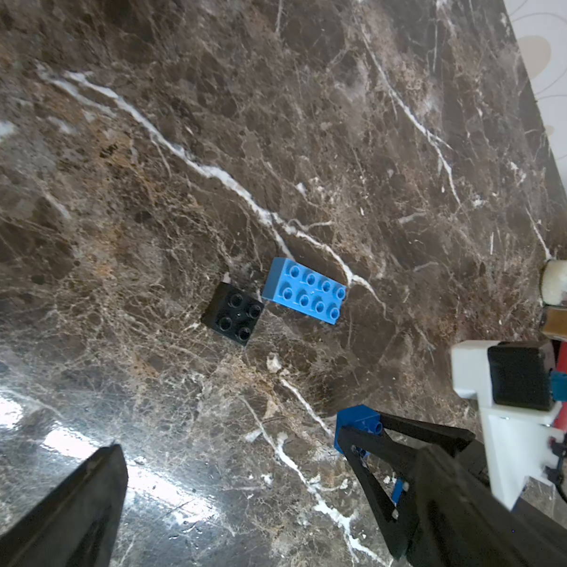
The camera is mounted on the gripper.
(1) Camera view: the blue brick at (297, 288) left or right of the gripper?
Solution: right
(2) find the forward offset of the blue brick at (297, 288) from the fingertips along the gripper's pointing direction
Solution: 6.0 inches
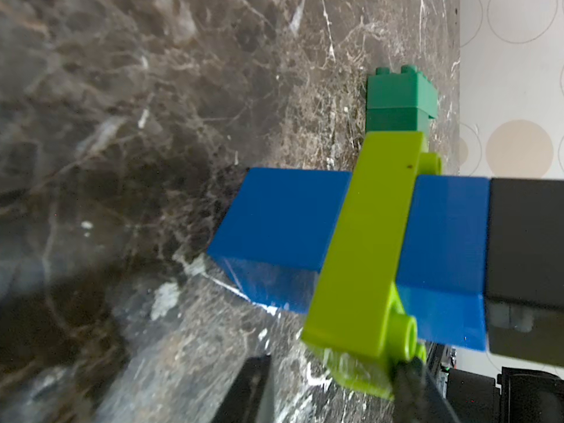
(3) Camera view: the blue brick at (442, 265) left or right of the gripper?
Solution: right
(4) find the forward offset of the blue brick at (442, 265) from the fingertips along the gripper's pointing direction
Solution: 0.3 inches
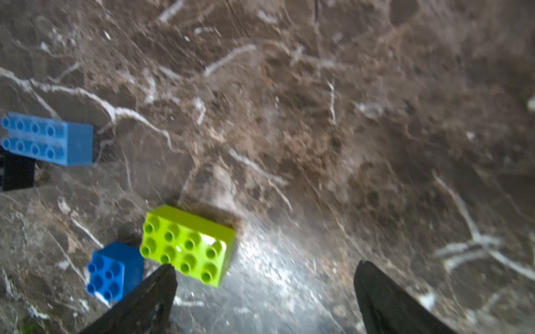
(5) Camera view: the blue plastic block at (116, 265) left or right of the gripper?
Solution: left
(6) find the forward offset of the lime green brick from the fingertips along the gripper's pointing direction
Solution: 1.2 inches
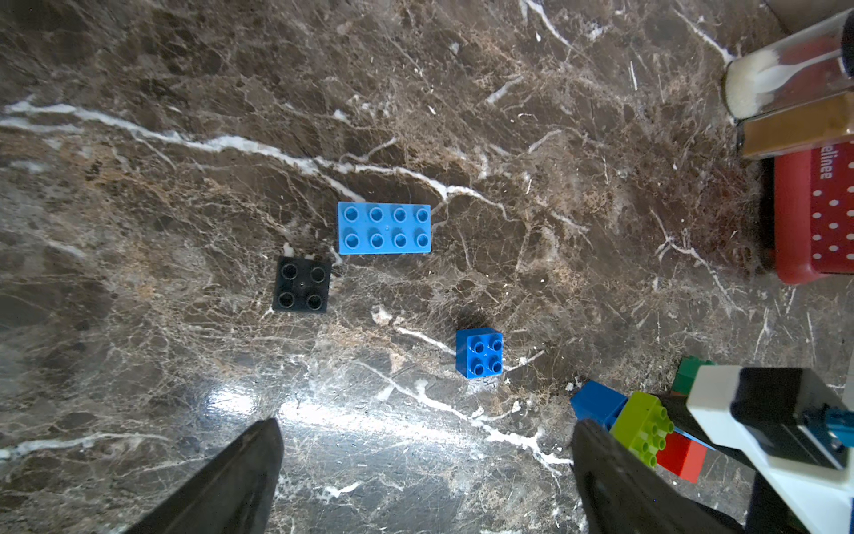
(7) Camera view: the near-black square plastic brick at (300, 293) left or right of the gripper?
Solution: left
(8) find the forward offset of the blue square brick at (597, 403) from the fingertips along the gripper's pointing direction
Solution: 5.1 inches
